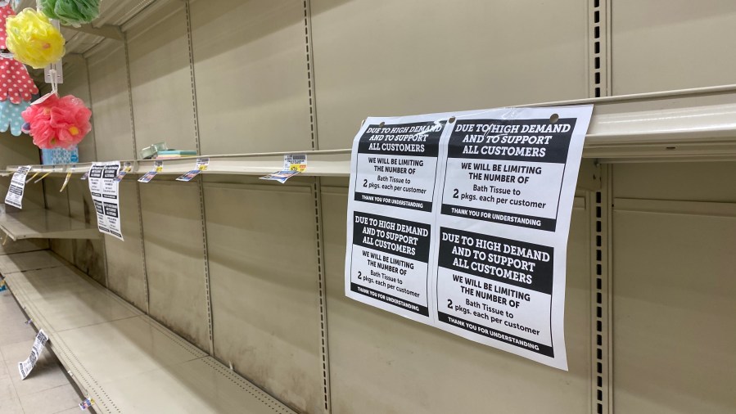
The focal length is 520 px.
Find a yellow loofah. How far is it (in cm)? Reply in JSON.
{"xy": [33, 38], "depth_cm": 94.4}
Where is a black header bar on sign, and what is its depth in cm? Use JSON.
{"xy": [512, 139], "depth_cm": 43.4}
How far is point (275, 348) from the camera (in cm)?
90.7
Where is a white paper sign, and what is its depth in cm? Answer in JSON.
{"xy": [468, 223], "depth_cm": 45.7}
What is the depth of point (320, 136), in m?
0.765
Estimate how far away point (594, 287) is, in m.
0.537
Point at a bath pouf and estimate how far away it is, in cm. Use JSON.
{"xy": [57, 121], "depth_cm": 106.1}
